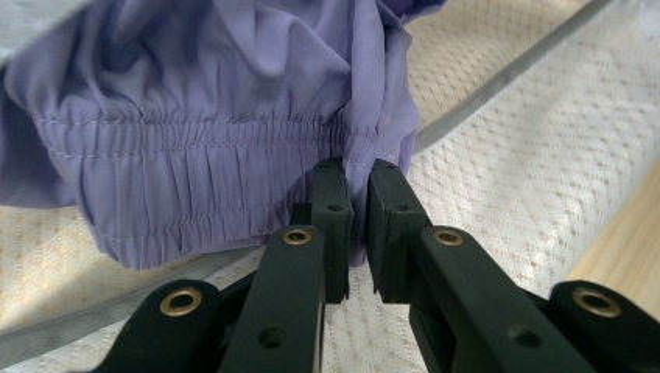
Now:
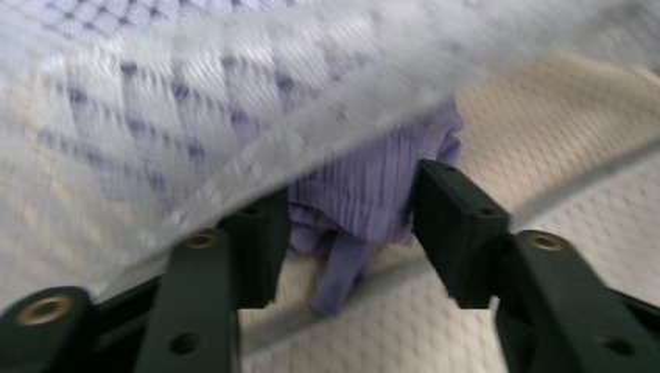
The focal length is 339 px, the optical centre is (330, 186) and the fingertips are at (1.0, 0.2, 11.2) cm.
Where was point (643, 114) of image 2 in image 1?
[521, 30]
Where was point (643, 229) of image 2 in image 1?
[525, 135]
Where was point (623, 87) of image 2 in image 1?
[501, 5]
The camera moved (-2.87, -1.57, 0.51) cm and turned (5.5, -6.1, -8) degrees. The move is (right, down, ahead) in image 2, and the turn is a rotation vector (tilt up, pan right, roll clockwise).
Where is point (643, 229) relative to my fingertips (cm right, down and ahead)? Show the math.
Same point in image 1: (525, 135)
Lens distortion: small
Without the rotation = (525, 135) rotated by (-5.5, 6.1, 8) degrees = (578, 197)
Disparity in x = 578 - 643 = -65 px
Pixels from centre = 578 - 330 = 248 px
Depth = (focal length * move right - pixels from centre * move ahead) / disparity = (339 * (-2.87) - 248 * 0.51) / (-65) = (-972.93 - 126.48) / (-65) = -1099.41 / (-65) = 16.9 cm
Right of the camera: about 15.8 cm
Down from the camera: about 2.1 cm
From the fingertips = (right, down, depth) - fingertips = (15.8, 2.1, 16.9) - (1.0, 0.2, 11.2) = (14.8, 1.9, 5.7) cm
If I closed now, would that point be between the fingertips? no
